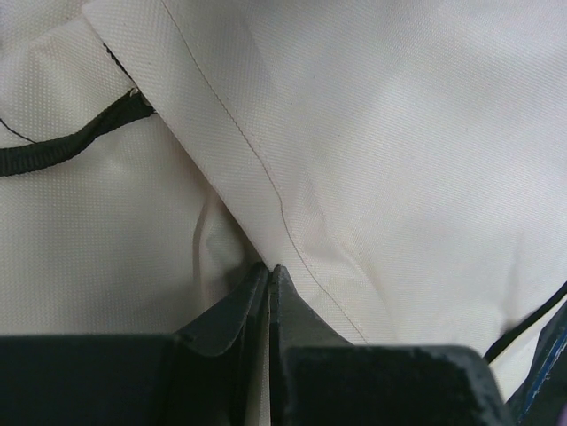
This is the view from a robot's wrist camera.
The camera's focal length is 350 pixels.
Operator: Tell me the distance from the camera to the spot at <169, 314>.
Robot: The estimated depth of the spot at <169, 314> from the camera is 14.2 cm.
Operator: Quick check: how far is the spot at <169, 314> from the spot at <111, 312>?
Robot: distance from the spot at <169, 314> to the spot at <111, 312> is roughly 2.2 cm
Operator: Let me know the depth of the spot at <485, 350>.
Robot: The estimated depth of the spot at <485, 350> from the camera is 23.1 cm.
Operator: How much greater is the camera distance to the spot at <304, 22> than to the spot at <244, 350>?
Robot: Subtracting the depth of the spot at <244, 350> from that of the spot at <304, 22> gives 7.0 cm.
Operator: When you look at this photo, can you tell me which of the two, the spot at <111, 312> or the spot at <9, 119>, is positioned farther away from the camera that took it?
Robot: Between the spot at <111, 312> and the spot at <9, 119>, the more distant from the lens is the spot at <111, 312>.
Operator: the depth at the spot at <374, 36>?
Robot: From the lens, the spot at <374, 36> is about 14.9 cm away.
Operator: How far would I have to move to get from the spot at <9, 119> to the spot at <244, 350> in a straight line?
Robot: The direct distance between the spot at <9, 119> and the spot at <244, 350> works out to 10.2 cm.
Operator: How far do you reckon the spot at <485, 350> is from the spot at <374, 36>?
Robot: Going straight from the spot at <485, 350> to the spot at <374, 36> covers 21.1 cm.
